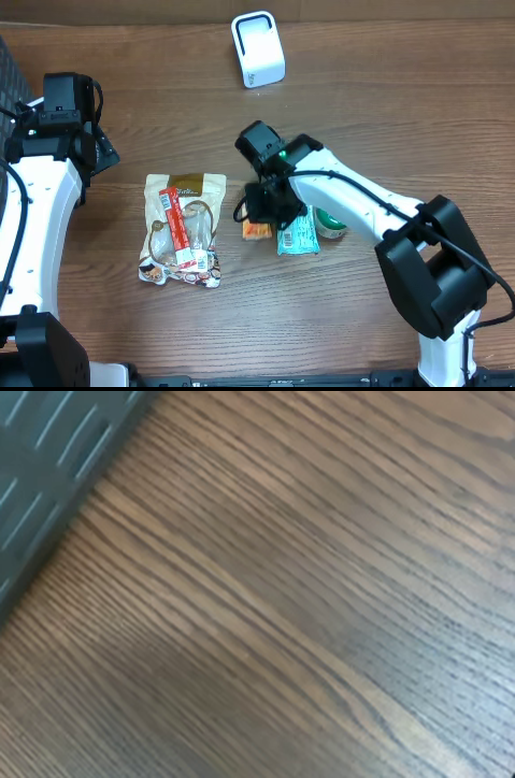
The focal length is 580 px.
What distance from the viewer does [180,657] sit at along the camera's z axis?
258 mm

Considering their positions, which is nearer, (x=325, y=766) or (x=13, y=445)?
(x=13, y=445)

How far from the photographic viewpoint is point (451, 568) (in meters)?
0.25

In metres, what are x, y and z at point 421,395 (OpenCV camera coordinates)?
(0.070, -0.082, 0.264)

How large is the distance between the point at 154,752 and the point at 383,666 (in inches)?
4.20

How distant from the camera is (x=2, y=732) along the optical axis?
0.26 metres

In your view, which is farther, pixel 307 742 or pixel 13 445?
pixel 307 742

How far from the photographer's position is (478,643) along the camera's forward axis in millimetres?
250

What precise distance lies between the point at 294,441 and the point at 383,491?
1.77 inches

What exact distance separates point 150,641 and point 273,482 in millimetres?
90

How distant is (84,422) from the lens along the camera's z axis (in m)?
0.20

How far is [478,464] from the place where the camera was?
0.847 feet

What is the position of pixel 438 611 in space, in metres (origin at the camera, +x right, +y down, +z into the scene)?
(0.075, 0.011, 0.253)

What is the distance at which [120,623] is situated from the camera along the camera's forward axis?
10.31 inches

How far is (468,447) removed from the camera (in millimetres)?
259

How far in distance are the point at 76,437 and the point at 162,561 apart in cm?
8.0

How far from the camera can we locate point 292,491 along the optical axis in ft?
0.86

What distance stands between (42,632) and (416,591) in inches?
6.67

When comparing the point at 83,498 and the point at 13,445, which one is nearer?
the point at 13,445

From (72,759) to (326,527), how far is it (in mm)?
156

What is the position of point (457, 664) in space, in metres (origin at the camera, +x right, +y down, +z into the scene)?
(0.081, 0.033, 0.249)
